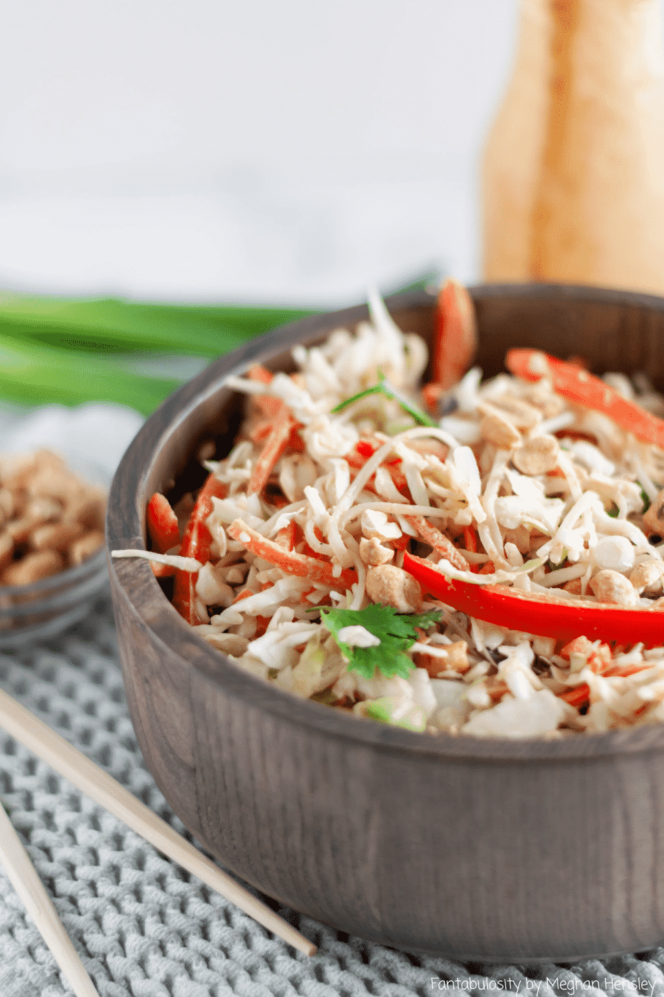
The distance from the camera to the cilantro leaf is 39.0 centimeters.
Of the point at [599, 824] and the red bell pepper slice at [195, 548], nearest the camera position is the point at [599, 824].
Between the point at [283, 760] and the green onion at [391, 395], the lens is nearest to the point at [283, 760].
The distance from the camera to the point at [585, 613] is 39.1 centimeters.
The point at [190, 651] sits 36.8 centimeters from the camera.
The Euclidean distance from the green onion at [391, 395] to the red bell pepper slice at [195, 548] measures 8.6 centimeters.
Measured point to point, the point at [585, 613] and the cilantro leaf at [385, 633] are 5.4 centimeters apart.
